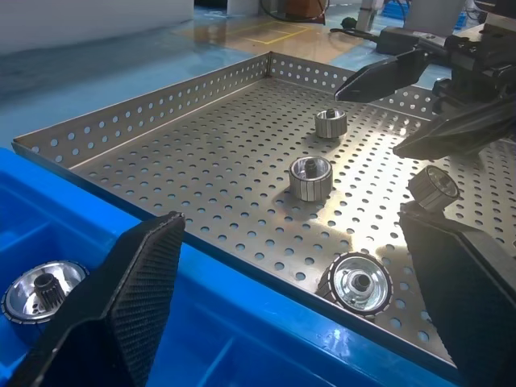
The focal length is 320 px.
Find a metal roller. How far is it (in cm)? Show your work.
Position in the image: (310, 172)
Opposite edges: (310, 156), (310, 201)
Apparent size = 201 − 156 = 45 px
Physical size ≈ 3.8 cm
Distance = focal length × physical size ÷ apparent size = 320 × 3.8 ÷ 45 = 27.0 cm
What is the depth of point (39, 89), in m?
0.40
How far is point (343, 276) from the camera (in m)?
0.17
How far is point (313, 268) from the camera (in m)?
0.20
